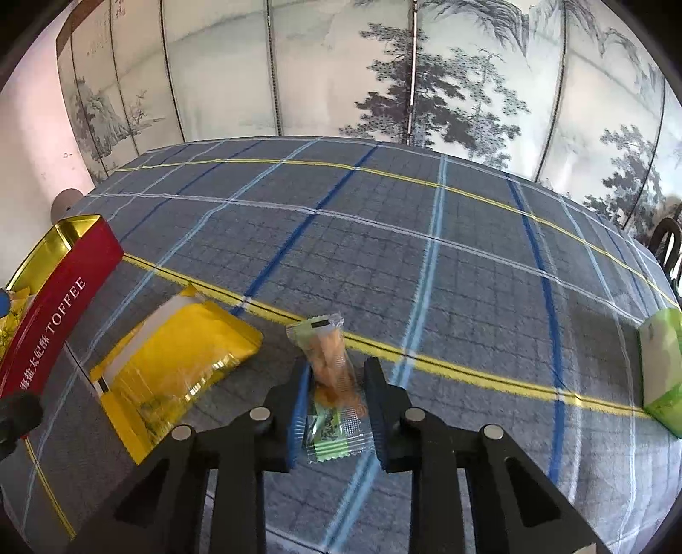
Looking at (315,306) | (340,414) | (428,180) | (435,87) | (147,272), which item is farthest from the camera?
(435,87)

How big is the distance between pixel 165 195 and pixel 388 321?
1.078 ft

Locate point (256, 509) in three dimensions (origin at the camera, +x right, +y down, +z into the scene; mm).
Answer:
(-18, 49, 43)

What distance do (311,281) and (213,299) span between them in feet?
0.22

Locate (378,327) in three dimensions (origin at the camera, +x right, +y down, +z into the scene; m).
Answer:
(0.024, 0.018, 0.146)

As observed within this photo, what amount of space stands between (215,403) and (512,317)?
186 millimetres

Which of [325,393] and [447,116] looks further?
[447,116]

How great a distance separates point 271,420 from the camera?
0.245ft

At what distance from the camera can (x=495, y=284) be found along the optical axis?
16.5 centimetres

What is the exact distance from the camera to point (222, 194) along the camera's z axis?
26.1 centimetres

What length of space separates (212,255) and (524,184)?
0.42m

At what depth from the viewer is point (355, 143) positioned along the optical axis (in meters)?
0.36

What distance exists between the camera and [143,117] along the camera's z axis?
83.2cm

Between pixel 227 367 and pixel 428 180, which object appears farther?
pixel 428 180

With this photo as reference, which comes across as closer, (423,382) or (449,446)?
(449,446)

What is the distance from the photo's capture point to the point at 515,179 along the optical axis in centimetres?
30.1

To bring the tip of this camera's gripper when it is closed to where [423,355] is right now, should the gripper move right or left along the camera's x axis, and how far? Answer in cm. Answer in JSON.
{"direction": "right", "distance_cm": 4.6}

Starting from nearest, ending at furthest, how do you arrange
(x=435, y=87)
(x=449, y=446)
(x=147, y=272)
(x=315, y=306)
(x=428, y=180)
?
(x=449, y=446) < (x=315, y=306) < (x=147, y=272) < (x=428, y=180) < (x=435, y=87)

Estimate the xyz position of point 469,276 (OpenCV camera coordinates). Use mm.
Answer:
(96, -13, 170)

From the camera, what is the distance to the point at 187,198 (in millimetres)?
264

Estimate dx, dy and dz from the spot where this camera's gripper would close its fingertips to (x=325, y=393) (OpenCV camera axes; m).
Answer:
(-0.006, 0.007, -0.019)

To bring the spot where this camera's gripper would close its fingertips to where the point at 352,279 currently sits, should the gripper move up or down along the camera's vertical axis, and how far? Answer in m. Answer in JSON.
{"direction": "up", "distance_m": 0.046}

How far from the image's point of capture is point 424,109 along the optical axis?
0.61 metres

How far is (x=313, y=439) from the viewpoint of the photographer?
0.10 meters

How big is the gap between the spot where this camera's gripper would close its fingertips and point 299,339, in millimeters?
24

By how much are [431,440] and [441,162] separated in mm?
363

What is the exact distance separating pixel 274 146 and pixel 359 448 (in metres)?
0.42
